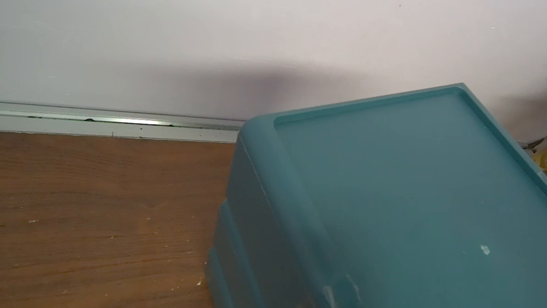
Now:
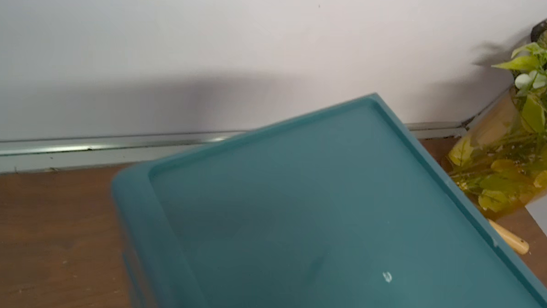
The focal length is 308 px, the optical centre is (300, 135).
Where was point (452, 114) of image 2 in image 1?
[519, 134]
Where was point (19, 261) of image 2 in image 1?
[112, 211]
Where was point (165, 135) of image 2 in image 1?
[236, 120]
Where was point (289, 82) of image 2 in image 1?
[357, 80]
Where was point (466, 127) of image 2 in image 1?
[533, 149]
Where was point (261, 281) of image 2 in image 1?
[365, 226]
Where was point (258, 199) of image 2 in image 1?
[358, 158]
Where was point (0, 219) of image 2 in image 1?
[99, 174]
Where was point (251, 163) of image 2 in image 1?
[349, 127]
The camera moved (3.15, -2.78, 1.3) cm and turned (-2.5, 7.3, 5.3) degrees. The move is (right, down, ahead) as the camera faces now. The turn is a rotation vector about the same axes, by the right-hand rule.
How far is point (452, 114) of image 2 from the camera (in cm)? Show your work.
In image 1: (519, 134)
Lens distortion: small
With the camera's turn undone = (519, 134) rotated by (2.5, -7.3, -5.3) degrees = (464, 104)
Parallax in x = 464 - 452 = 12 px
Pixels from centre = 464 - 300 = 164 px
Depth = (focal length * move right - pixels from centre * move ahead) / parallax = (308 * 3.15 - 164 * 1.3) / 12 = (970.2 - 213.2) / 12 = 757 / 12 = 63.1 cm
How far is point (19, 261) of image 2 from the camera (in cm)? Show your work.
In image 1: (112, 211)
Lens distortion: small, but non-square pixels can throw off triangulation
Depth: about 28.1 cm
